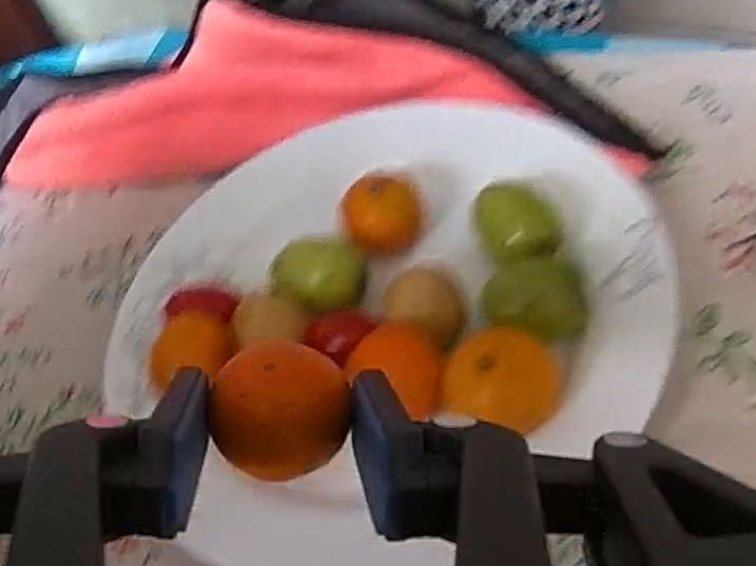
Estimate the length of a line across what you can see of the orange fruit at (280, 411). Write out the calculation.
Actual span ≈ 2.5 cm
Edges: (280, 339), (280, 481)
Span in pixels = 481 − 339 = 142 px
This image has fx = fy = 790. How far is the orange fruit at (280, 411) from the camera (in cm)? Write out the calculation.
Distance = focal length × actual span ÷ span in pixels = 790 × 2.5 ÷ 142 = 13.9 cm
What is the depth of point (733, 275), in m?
0.236
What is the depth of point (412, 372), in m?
0.225
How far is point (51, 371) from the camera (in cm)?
31.8
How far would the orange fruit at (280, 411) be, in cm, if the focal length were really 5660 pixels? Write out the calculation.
Distance = focal length × actual span ÷ span in pixels = 5660 × 2.5 ÷ 142 = 99.6 cm
